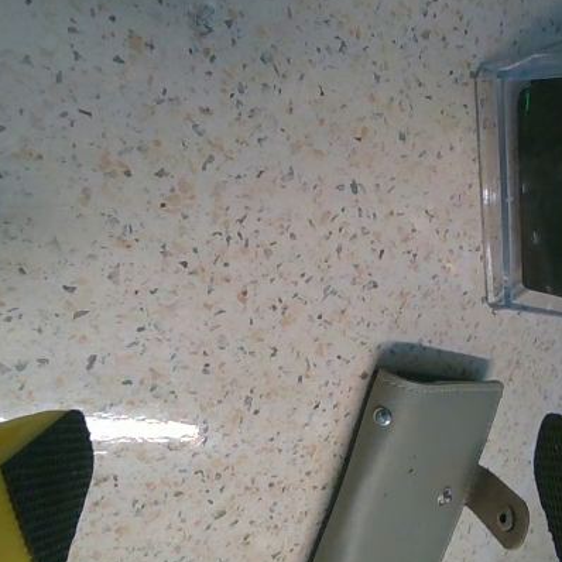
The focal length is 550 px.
To get my fingers lined up with the pouch seen at (418, 480), which way and how far do I move sideways (meters)?
=> Right: 0.043 m.
What is the vertical displacement of the pouch seen at (418, 480) from the gripper axis in the tool frame (meters)?
=> Down: 0.115 m.
If the gripper moves 0.15 m in the direction it points, is it still short of the pouch seen at (418, 480), or not? (Y/N)
=> N.
